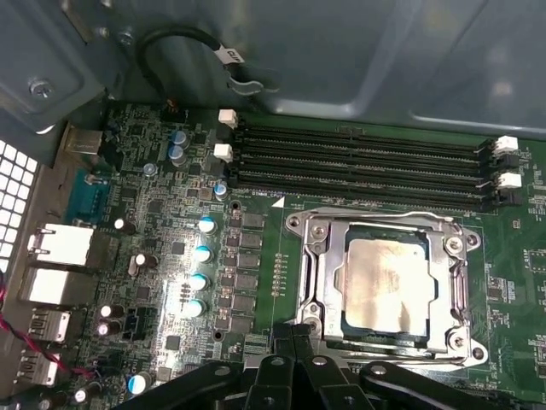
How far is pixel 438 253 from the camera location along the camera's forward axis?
16.9 centimetres

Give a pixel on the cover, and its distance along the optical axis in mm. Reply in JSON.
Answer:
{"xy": [383, 233], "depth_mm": 178}

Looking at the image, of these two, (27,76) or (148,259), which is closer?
(27,76)

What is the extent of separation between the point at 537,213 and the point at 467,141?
54 millimetres

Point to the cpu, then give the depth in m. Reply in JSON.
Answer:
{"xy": [389, 278], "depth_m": 0.165}

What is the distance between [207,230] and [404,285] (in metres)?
0.100

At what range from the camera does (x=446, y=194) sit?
0.181 meters

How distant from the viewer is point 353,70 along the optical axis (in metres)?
0.160

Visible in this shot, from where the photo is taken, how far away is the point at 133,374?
160mm

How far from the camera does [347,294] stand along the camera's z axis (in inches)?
6.44

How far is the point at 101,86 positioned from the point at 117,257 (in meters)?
0.083

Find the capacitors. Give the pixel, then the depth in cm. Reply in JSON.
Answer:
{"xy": [200, 253], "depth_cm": 16.6}

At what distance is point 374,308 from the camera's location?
0.161 m

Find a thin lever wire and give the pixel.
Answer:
[401, 215]

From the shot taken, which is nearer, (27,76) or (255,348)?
(27,76)

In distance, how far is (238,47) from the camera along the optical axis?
0.154 meters

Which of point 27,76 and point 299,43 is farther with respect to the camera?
point 299,43

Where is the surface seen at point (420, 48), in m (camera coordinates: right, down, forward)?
(0.062, -0.067, 0.140)

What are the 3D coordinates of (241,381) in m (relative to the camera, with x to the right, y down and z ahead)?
(-0.009, 0.055, 0.107)

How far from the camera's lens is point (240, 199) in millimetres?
183

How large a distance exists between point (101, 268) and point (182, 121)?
0.297 feet
